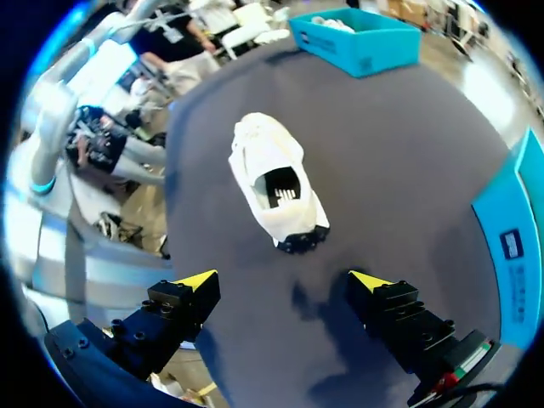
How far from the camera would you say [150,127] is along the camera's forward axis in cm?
260.4

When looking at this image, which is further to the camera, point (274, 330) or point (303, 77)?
point (303, 77)

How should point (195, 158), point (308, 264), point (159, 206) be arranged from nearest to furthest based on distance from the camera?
point (308, 264) → point (195, 158) → point (159, 206)

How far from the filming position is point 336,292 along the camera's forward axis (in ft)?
0.808

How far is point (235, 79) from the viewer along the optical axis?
53.4 cm

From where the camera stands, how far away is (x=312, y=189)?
0.310m

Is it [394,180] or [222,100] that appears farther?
[222,100]

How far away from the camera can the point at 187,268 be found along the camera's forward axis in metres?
0.349

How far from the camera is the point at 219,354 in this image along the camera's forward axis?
263 millimetres

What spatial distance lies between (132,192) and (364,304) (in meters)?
3.144

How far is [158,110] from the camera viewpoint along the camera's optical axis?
264.1cm

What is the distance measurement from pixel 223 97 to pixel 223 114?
4.30 inches

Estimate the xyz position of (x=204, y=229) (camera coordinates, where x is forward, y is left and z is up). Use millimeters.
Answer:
(362, 173, -46)

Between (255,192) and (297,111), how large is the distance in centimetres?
26.2

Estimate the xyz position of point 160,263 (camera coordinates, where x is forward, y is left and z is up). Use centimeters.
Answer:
(62.4, 54.3, -23.8)

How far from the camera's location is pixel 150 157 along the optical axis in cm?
127.5

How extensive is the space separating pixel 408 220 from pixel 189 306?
0.995ft

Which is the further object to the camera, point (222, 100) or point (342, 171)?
point (222, 100)

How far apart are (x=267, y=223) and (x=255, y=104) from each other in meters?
0.395

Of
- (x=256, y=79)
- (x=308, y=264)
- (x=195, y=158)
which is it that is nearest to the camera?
(x=308, y=264)

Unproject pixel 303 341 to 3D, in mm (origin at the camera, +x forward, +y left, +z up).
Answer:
(234, -33, -217)

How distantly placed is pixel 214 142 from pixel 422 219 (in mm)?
507

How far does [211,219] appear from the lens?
1.192 feet
